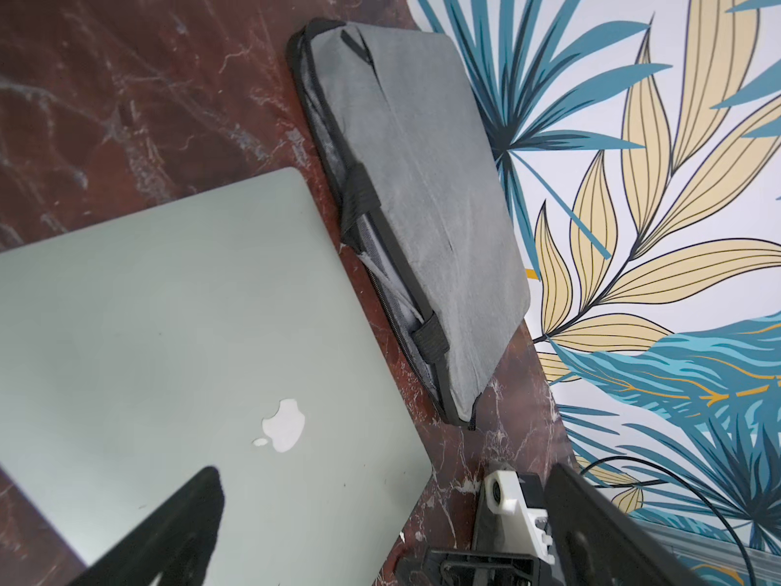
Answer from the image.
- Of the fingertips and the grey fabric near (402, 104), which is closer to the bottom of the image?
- the fingertips
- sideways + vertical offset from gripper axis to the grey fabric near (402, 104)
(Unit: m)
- right by 0.019 m; up by 0.096 m
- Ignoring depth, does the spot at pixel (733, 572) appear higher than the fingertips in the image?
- no
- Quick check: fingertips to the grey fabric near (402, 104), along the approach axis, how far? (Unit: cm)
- 31.3 cm
